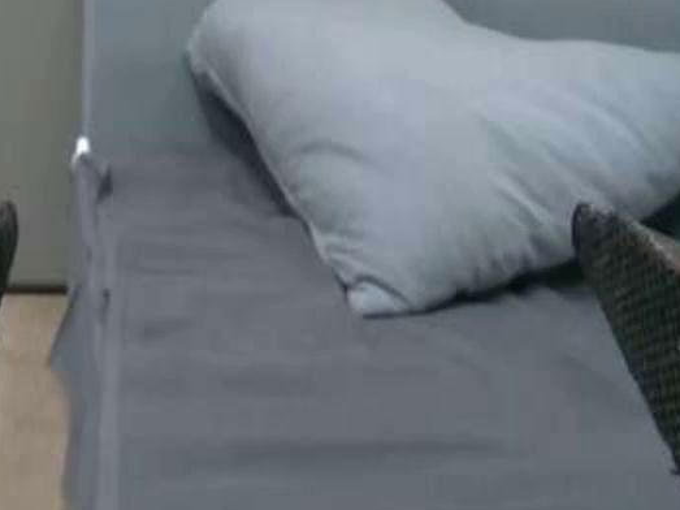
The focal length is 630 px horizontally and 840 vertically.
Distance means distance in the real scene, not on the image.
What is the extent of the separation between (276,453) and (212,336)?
4.70 inches

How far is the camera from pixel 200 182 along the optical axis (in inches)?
32.09

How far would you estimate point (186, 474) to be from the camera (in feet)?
0.949

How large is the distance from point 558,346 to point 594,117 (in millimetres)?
252

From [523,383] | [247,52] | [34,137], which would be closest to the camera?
[523,383]

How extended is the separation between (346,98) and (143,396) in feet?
1.338

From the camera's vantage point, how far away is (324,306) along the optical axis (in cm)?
49.9

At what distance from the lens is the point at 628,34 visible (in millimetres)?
914

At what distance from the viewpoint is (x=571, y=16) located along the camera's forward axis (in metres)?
0.992

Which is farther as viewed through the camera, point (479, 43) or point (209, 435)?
point (479, 43)

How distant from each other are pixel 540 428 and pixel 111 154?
0.741 meters

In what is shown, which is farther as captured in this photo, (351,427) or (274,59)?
(274,59)

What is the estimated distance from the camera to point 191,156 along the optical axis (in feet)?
3.235

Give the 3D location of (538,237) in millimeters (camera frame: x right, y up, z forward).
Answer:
(172, 13, 589)

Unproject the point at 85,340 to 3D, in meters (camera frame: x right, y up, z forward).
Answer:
(-0.191, -0.048, 0.452)

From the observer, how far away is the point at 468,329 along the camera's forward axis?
508 mm

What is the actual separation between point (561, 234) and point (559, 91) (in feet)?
0.517

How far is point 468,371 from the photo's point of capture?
44.2cm

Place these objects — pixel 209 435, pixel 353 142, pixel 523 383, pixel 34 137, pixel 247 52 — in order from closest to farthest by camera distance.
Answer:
pixel 209 435 < pixel 523 383 < pixel 353 142 < pixel 247 52 < pixel 34 137

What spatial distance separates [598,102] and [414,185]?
0.267m

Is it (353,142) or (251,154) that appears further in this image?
(251,154)

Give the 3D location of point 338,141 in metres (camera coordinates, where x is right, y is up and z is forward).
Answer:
(-0.004, 0.089, 0.663)

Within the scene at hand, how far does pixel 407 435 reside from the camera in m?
0.355
